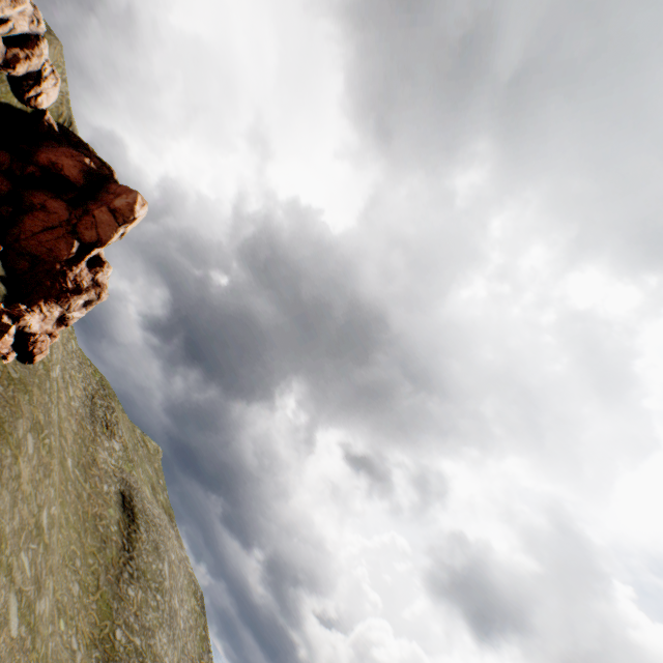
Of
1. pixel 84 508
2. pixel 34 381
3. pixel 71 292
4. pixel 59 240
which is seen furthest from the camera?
pixel 84 508

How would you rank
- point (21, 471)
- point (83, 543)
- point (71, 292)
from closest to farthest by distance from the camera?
1. point (21, 471)
2. point (71, 292)
3. point (83, 543)

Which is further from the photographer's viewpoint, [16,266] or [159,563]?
[159,563]

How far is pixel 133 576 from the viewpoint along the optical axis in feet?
88.1

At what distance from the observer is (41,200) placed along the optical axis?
18328 millimetres

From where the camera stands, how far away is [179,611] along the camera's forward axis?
115 ft

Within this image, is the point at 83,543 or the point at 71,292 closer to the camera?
the point at 71,292

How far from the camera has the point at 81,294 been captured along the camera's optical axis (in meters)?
20.9

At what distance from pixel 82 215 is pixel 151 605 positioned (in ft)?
100

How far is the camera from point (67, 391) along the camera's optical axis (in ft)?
100

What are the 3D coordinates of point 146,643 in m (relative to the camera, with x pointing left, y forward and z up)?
(13.34, 23.92, -22.54)

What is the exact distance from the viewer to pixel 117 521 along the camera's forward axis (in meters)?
29.4

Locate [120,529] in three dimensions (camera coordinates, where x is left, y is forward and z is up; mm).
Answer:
(18571, 29203, -17476)

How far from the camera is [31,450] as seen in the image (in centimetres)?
1573

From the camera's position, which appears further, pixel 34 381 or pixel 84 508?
pixel 84 508

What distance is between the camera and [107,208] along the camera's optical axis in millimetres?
20219

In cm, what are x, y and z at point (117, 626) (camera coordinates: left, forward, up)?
(1436, 2225, -1978)

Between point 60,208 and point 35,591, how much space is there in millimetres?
18989

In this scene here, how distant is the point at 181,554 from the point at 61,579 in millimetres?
35608

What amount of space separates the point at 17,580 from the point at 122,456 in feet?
94.1

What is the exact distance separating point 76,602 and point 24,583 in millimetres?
8497

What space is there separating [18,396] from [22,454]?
104 inches

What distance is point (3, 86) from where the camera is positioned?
1725 cm
